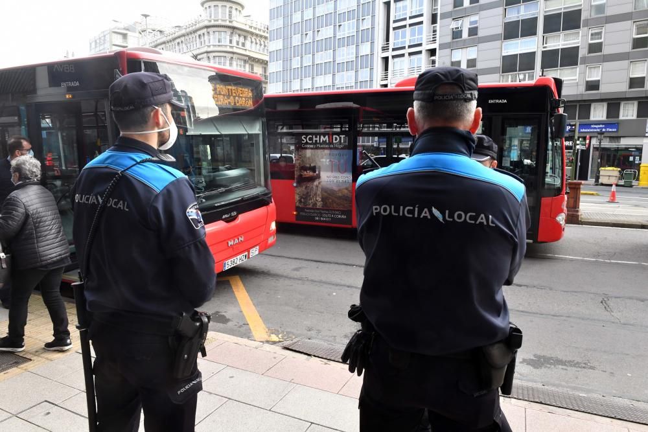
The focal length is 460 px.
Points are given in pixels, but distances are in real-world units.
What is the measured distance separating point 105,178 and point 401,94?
7.90 meters

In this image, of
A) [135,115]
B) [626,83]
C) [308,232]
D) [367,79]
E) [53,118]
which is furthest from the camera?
[367,79]

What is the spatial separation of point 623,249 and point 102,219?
10.2 meters

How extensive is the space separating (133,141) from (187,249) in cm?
60

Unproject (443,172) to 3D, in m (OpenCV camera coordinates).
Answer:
(0.44, -0.16, 1.70)

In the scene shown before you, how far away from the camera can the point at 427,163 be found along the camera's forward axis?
1746mm

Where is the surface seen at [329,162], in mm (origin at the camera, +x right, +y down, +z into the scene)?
(120, -1155, 10047)

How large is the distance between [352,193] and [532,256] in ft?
12.3

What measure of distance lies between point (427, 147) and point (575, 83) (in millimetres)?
40240

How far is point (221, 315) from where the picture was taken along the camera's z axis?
5672mm

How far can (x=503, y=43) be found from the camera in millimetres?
39688

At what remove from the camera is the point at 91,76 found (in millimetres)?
5539

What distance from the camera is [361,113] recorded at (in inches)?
379

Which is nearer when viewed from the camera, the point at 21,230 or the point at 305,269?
the point at 21,230

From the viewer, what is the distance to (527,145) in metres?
8.44

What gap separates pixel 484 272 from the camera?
1.65 m

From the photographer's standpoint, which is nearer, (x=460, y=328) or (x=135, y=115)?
(x=460, y=328)

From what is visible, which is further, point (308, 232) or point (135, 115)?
point (308, 232)

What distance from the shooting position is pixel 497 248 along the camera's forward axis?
1670 millimetres

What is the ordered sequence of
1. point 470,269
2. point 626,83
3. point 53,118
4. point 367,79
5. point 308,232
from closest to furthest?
point 470,269 < point 53,118 < point 308,232 < point 626,83 < point 367,79

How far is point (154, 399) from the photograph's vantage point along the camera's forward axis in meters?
2.02

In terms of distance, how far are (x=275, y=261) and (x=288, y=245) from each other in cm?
141

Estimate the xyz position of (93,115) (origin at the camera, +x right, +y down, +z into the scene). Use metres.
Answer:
(-2.84, -1.24, 5.71)
